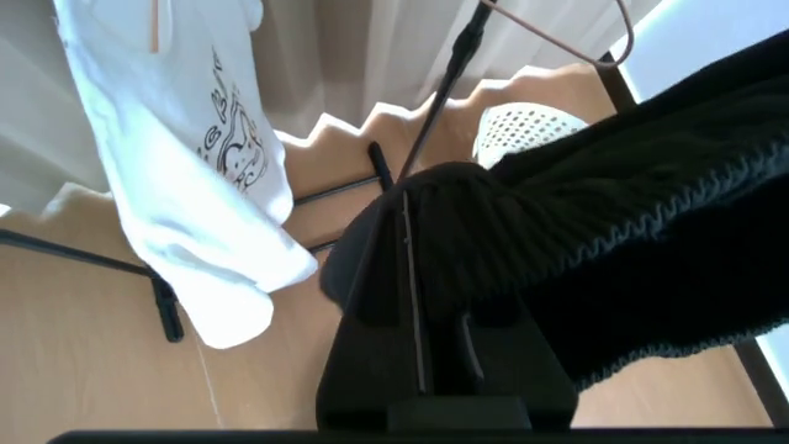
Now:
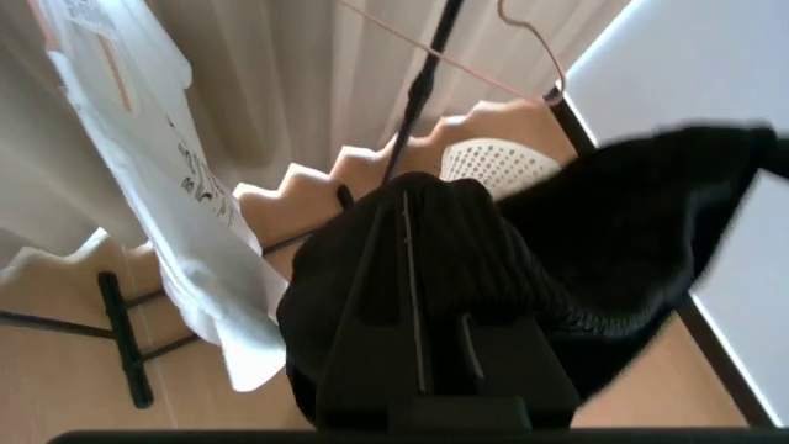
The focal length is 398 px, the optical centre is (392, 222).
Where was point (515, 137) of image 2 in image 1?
[557, 103]
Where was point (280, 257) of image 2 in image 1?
[311, 210]
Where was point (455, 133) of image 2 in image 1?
[496, 97]
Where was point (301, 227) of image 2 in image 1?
[331, 181]
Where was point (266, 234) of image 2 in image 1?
[298, 185]
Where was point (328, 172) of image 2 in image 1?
[359, 127]
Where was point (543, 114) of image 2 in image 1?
[589, 80]
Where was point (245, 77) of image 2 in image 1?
[283, 21]
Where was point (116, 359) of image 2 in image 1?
[150, 295]
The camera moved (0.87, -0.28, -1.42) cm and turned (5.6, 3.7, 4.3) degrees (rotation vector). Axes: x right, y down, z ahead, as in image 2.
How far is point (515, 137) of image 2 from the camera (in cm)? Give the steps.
Same point in image 1: (557, 103)
Lens distortion: small
Without the rotation = (557, 103) rotated by (-5.6, -3.7, -4.3) degrees = (517, 136)
Shift in x = 517 - 515 = 2 px, too small to triangulate
Depth by eye ≈ 153.2 cm
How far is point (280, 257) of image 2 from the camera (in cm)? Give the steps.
Same point in image 1: (311, 210)
Lens distortion: small
Without the rotation = (311, 210) rotated by (-5.6, -3.7, -4.3) degrees = (284, 256)
Shift in x = 284 - 280 = 4 px, too small to triangulate
Depth by eye ≈ 125.8 cm
